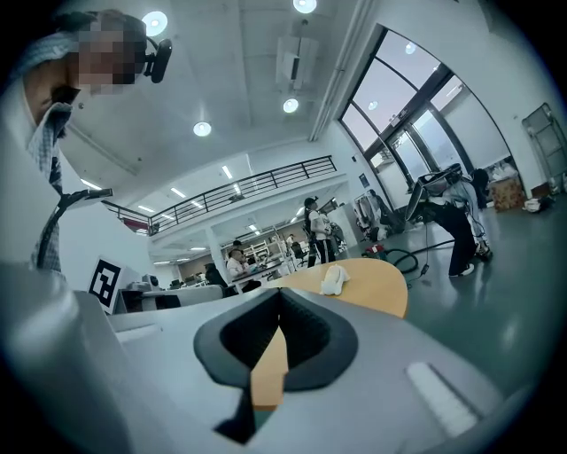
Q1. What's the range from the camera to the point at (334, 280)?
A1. 0.49m

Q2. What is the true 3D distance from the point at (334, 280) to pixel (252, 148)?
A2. 5.14m

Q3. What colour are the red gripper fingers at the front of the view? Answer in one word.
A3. Black

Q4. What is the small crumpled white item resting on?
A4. It is resting on the table with the light wood-coloured top.

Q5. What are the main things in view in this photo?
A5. A black gripper, a table, a crumpled white item, several people, a railing, ceiling lights and large windows are in view.

